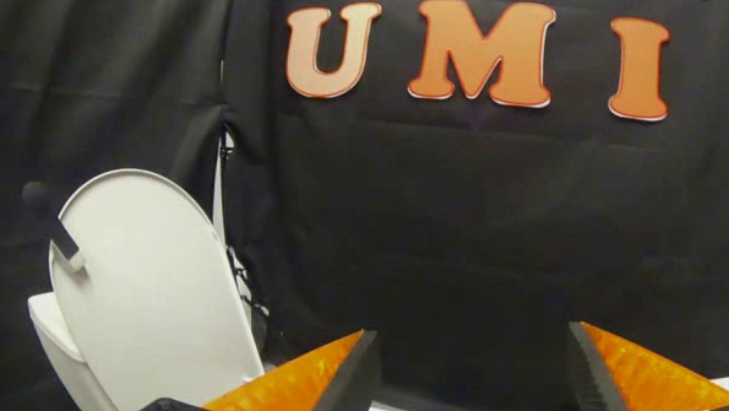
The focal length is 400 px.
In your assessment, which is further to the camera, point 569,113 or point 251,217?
point 251,217

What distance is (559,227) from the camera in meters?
0.988

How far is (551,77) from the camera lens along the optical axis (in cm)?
92.6

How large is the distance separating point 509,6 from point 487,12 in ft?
0.226

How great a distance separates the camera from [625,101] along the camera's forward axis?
84.0 centimetres

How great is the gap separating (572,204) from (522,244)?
0.645ft

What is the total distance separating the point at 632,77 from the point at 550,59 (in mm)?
240

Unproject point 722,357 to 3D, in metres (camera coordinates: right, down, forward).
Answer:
(1.070, 0.636, 0.780)

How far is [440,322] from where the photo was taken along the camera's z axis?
123.6cm

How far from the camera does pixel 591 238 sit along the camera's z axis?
94.8 centimetres

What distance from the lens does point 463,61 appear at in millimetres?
1036

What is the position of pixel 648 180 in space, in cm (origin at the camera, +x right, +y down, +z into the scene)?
(73.9, -5.9, 84.4)

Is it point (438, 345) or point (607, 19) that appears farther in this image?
point (438, 345)

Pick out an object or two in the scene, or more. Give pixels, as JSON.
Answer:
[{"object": "white block", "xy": [50, 330]}]

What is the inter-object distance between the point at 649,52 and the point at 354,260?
3.896 feet

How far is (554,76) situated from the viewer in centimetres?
92.3

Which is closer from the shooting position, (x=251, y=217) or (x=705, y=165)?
(x=705, y=165)

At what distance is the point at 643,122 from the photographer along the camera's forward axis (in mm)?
826
